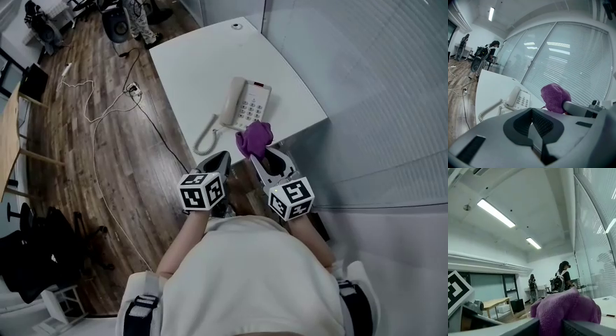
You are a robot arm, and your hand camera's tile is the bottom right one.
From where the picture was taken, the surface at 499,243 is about 13.0 feet away.
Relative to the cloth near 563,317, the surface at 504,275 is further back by 13.0 feet.
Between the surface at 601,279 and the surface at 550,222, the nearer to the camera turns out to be the surface at 601,279.
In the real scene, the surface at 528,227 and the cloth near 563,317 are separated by 12.9 feet, point to point.
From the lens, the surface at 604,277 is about 2.4 feet away.
